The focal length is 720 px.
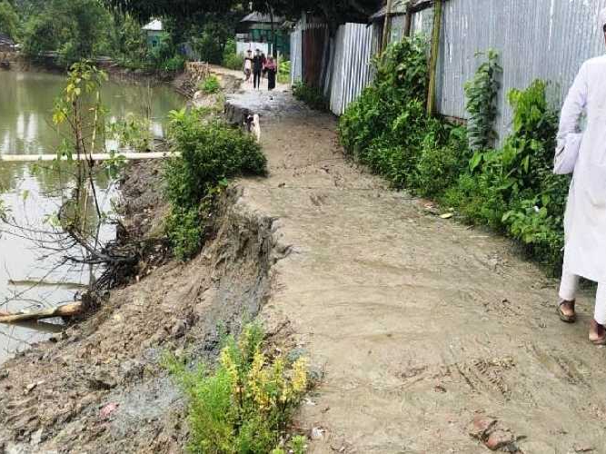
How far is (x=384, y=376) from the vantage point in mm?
3645

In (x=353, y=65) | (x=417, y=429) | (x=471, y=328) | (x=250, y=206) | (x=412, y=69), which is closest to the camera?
(x=417, y=429)

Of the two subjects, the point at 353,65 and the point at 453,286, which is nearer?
the point at 453,286

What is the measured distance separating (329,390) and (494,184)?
3253 mm

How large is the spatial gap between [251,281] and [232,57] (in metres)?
30.7

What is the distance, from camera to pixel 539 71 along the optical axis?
5.97 meters

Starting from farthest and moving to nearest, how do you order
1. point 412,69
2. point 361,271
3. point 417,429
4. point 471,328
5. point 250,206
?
1. point 412,69
2. point 250,206
3. point 361,271
4. point 471,328
5. point 417,429

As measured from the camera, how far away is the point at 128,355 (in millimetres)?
5728

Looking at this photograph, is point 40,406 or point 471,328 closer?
point 471,328

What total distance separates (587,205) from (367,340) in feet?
4.56

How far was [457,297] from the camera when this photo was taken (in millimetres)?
4675

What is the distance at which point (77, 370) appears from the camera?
5.74m

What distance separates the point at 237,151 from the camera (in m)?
8.08

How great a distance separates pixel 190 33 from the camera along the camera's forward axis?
41388 millimetres

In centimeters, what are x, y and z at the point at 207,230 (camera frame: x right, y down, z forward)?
(-102, 3, 771)

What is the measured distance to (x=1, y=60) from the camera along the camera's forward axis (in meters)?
50.7

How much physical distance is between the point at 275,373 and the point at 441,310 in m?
1.49

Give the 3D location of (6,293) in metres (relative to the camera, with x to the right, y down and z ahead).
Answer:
(-3.61, 0.82, 8.69)

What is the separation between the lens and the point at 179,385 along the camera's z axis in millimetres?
4134

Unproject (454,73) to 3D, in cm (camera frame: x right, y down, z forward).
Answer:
(162, -165, 782)

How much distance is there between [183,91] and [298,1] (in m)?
21.6

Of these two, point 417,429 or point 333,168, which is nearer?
point 417,429

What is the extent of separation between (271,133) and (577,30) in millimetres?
6229
